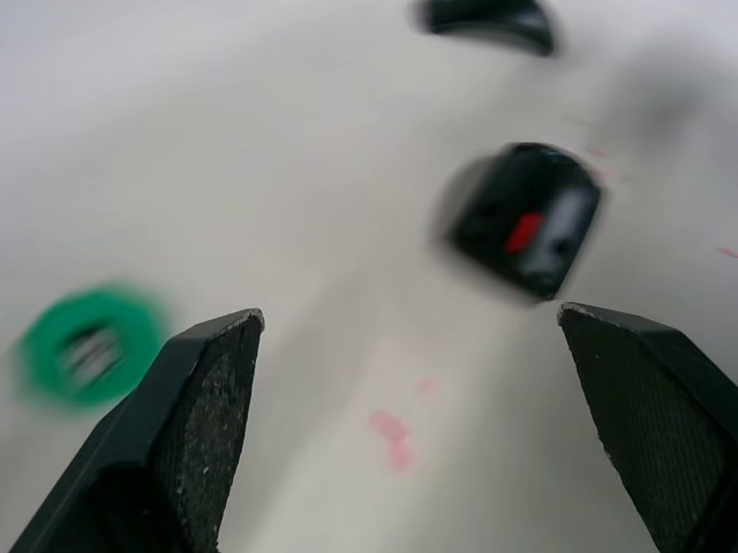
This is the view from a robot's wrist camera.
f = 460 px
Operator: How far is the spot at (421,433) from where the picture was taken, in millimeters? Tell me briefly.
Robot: Looking through the camera, the spot at (421,433) is about 166 millimeters away.
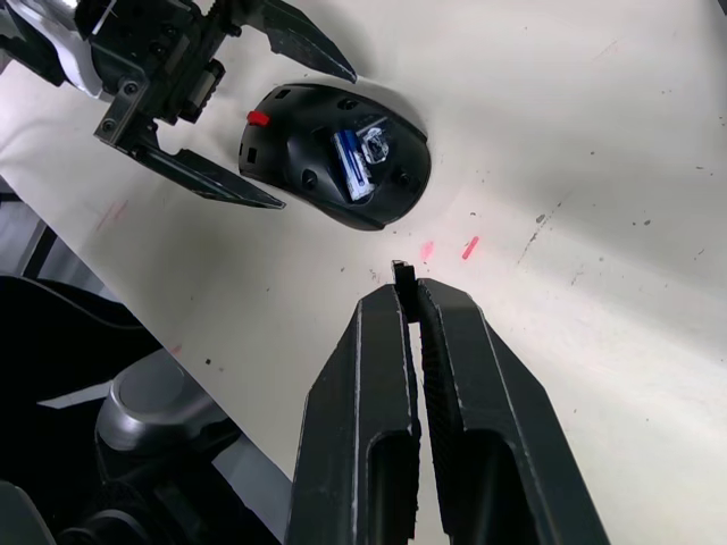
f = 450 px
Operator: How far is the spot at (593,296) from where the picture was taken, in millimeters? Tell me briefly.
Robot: Looking through the camera, the spot at (593,296) is about 171 millimeters away.
